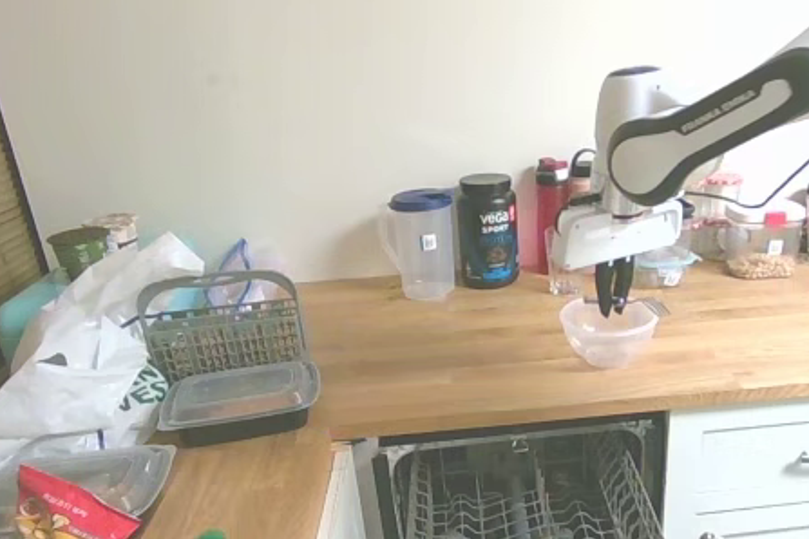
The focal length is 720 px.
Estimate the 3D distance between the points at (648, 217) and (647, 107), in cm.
17.2
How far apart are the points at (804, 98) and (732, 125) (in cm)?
7.1
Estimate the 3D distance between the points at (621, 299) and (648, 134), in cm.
32.1
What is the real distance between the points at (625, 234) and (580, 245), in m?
0.075
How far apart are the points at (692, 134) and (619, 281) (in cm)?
31.3
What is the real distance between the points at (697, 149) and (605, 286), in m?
0.306
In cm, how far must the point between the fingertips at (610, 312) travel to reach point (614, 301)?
1.9
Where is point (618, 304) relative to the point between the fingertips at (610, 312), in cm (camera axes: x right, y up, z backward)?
0.8, 1.1, 1.5
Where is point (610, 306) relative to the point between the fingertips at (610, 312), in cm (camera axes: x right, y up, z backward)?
-0.4, 0.8, 2.0
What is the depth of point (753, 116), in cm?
71.0
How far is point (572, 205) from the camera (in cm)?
93.0
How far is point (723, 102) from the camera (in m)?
0.722
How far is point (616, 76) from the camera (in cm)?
87.1
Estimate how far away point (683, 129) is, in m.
0.752
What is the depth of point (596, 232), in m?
0.957
